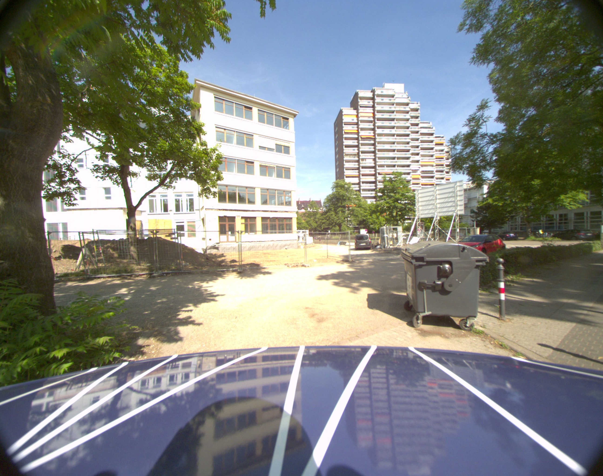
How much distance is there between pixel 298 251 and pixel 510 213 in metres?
38.1

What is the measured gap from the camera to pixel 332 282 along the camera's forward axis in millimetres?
8015

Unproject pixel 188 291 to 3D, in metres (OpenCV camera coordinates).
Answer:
(-3.94, 1.75, 7.28)

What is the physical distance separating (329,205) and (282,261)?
29412 millimetres

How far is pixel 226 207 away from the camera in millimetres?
27862

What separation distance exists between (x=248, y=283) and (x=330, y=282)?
126 inches

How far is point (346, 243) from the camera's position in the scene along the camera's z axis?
36.4 metres

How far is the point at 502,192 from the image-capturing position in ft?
32.1

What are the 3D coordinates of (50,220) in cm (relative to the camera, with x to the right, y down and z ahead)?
(-3653, -289, 3063)

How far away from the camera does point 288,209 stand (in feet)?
107

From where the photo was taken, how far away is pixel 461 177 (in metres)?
7.29

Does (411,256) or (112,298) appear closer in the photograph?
(411,256)

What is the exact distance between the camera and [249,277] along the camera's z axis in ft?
31.4

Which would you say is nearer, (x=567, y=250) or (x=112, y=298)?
(x=112, y=298)

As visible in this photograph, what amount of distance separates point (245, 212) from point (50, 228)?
28.9 metres

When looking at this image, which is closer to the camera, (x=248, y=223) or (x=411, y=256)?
(x=411, y=256)

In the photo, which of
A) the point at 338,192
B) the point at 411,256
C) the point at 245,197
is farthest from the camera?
the point at 338,192

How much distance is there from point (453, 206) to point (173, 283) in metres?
25.8

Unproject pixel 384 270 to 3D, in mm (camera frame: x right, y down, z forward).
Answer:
(4016, 1471, 10408)

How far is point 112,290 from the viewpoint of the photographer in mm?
7516

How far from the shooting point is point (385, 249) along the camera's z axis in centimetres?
2041

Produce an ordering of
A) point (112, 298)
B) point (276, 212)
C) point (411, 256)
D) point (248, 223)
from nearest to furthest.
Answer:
point (411, 256) < point (112, 298) < point (248, 223) < point (276, 212)

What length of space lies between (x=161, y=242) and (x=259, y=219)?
54.2 feet
